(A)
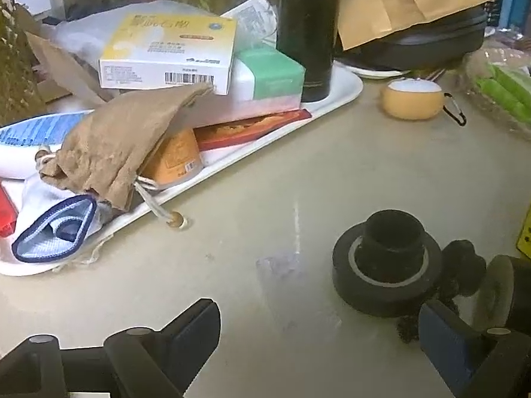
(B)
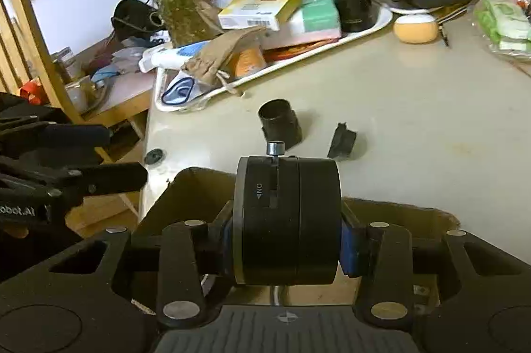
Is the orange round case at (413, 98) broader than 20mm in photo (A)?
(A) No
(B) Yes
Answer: B
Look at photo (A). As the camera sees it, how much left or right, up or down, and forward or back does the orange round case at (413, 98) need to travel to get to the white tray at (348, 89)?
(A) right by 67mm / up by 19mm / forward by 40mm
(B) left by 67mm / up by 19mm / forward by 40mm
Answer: B
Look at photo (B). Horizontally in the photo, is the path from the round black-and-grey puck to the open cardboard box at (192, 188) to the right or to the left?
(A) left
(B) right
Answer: A
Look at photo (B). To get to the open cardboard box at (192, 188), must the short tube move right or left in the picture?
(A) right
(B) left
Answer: B
